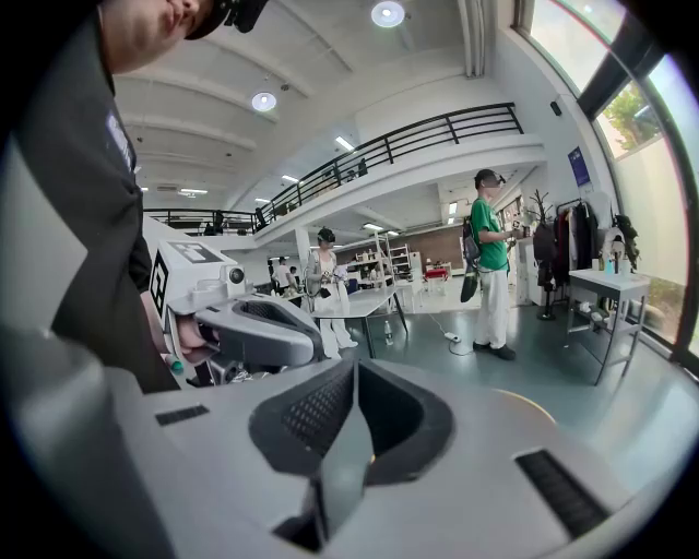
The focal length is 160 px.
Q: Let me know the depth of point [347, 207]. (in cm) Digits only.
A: 360.7
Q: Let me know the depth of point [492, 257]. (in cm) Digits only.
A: 123.6
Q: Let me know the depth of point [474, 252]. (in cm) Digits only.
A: 134.7
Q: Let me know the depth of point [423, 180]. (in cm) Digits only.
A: 260.8
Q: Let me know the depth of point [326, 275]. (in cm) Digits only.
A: 195.9
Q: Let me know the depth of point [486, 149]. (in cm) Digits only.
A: 183.6
